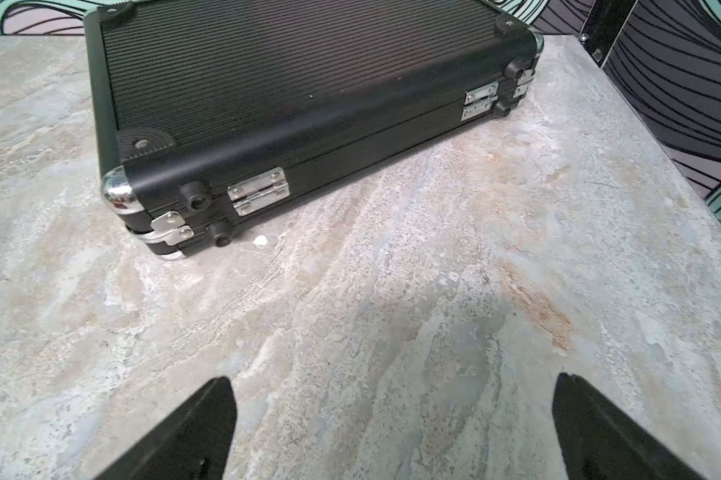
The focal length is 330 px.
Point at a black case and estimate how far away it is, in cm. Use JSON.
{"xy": [295, 67], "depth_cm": 21.6}
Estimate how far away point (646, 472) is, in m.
0.066
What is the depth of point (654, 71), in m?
0.337
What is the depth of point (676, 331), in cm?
18.7
